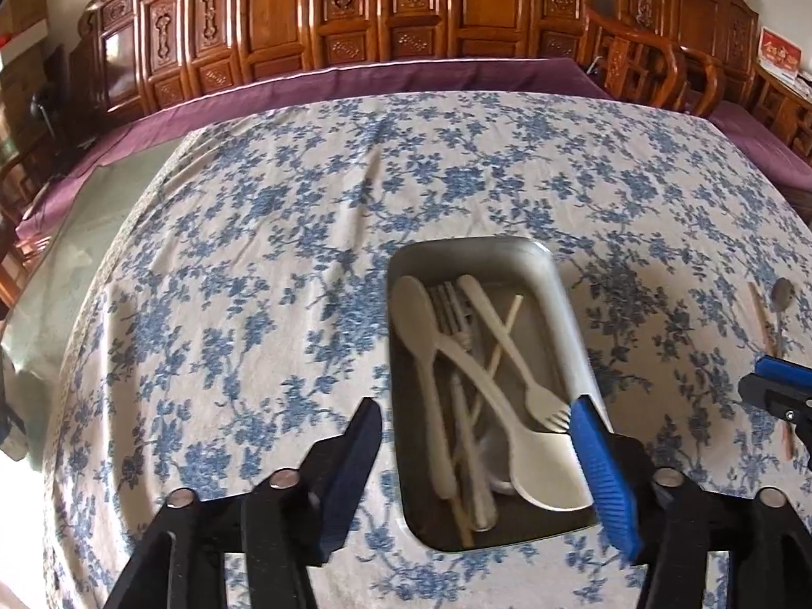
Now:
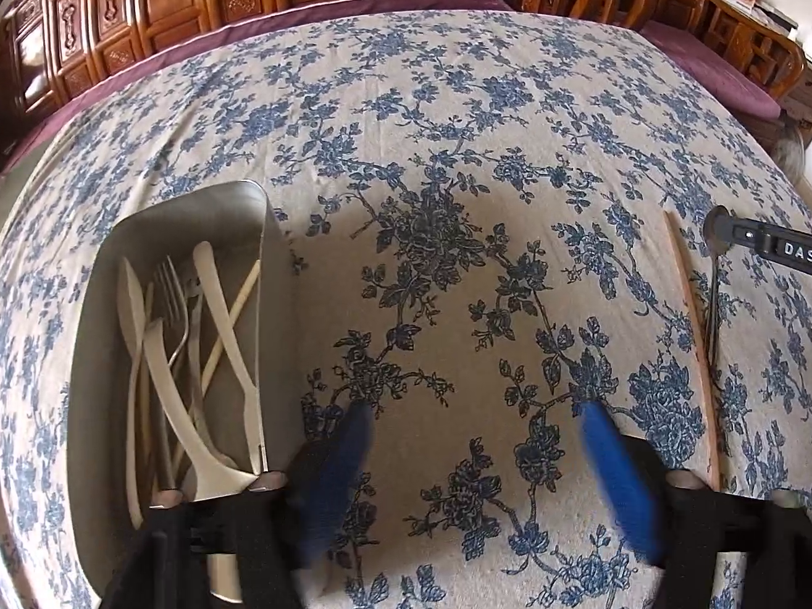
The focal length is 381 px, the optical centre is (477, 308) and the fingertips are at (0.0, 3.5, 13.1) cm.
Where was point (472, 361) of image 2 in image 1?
[659, 370]
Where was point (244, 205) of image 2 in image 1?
[517, 255]
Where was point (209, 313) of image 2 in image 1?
[486, 328]
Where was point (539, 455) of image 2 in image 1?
[699, 424]
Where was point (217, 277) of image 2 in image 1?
[488, 302]
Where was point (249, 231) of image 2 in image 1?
[515, 274]
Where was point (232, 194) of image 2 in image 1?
[510, 246]
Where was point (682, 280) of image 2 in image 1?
[760, 327]
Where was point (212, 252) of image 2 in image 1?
[477, 283]
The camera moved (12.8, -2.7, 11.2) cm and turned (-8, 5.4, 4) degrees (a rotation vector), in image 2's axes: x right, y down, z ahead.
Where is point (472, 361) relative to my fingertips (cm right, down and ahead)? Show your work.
Match in image 1: (659, 370)
Lens distortion: too large to triangulate
Estimated depth ≈ 19.2 cm
Right of the camera = (x − centre x) × depth ÷ focal length = (472 − 477) × 19.2 ÷ 381 = -0.3 cm
Down from the camera = (y − centre y) × depth ÷ focal length = (361 − 308) × 19.2 ÷ 381 = 2.7 cm
Offset = (right, down, depth) − fingertips = (-0.3, 2.7, 19.2) − (0.0, 3.5, 13.1) = (-0.3, -0.8, 6.1) cm
Between the fingers? no
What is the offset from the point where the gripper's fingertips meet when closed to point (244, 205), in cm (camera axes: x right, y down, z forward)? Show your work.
Match in image 1: (517, 255)
Lens distortion: too large to triangulate
Estimated depth ≈ 17.6 cm
Right of the camera ≈ -12.9 cm
Down from the camera ≈ -5.7 cm
Offset = (right, down, depth) − fingertips = (-12.9, -5.7, 17.6) − (0.0, 3.5, 13.1) = (-12.9, -9.2, 4.5) cm
Between the fingers? no
